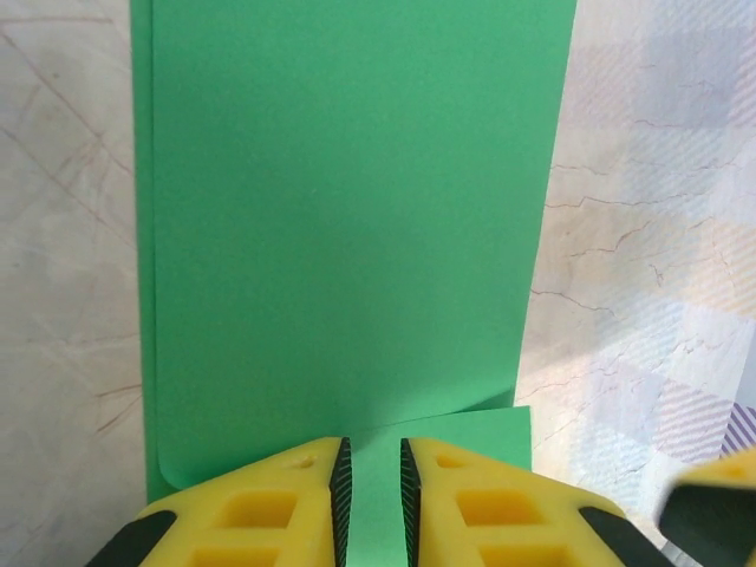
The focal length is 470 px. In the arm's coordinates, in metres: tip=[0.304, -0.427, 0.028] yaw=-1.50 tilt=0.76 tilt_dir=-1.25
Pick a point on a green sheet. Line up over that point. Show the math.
Green sheet: at (343, 156)
Going straight down, the gripper lands at: (357, 448)
Gap right in the image ≈ -0.002 m
Gap up in the image ≈ 0.058 m
Image right, in the arm's axes = (cos(yaw), sin(yaw)) = (cos(-1.50), sin(-1.50)) = (0.071, -0.997)
Image up, in the arm's axes = (-sin(yaw), cos(yaw)) = (0.997, 0.071)
Move = gap right × image right + gap up × image up = -0.002 × (0.071, -0.997) + 0.058 × (0.997, 0.071) = (0.058, 0.006) m
Target = tip + move = (0.304, -0.427) + (0.058, 0.006) = (0.362, -0.421) m
Distance to move = √(0.058² + 0.006²) = 0.058 m
Lined up before moving (within 0.02 m)? 0.058 ≥ 0.02, so no
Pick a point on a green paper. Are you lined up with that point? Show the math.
Green paper: at (497, 434)
Going straight down, the gripper lands at: (357, 448)
Gap right in the image ≈ 0.045 m
Gap up in the image ≈ -0.015 m (measured in the arm's xy plane; from this camera angle, the point appears above the landing spot)
Image right, in the arm's axes = (cos(yaw), sin(yaw)) = (cos(-1.50), sin(-1.50)) = (0.071, -0.997)
Image up, in the arm's axes = (-sin(yaw), cos(yaw)) = (0.997, 0.071)
Move = gap right × image right + gap up × image up = 0.045 × (0.071, -0.997) + (-0.015) × (0.997, 0.071) = (-0.012, -0.046) m
Target = tip + move = (0.304, -0.427) + (-0.012, -0.046) = (0.292, -0.473) m
Distance to move = √((-0.012)² + (-0.046)²) = 0.048 m
Lined up (within 0.02 m)? 0.048 ≥ 0.02, so no
